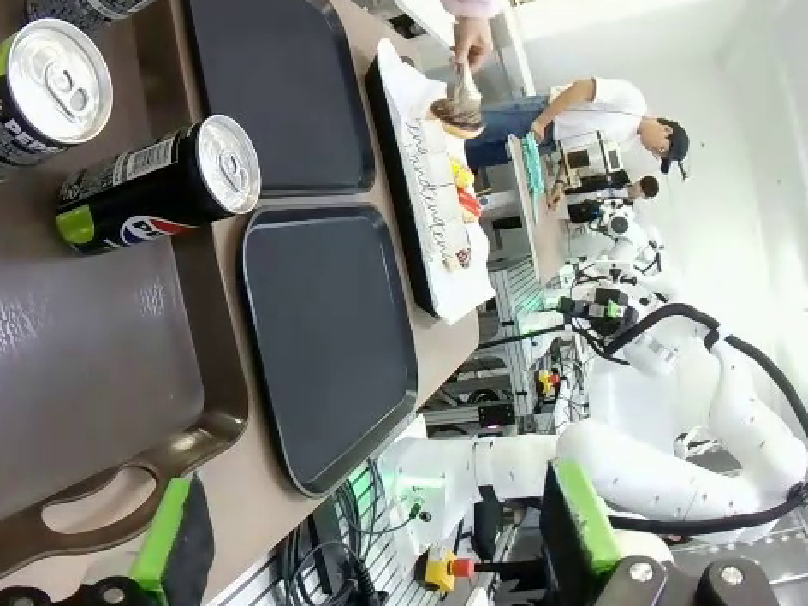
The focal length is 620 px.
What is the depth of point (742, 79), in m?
3.87
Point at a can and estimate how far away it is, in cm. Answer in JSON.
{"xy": [199, 177], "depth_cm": 28.2}
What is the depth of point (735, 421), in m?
0.95
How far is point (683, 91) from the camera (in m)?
4.09
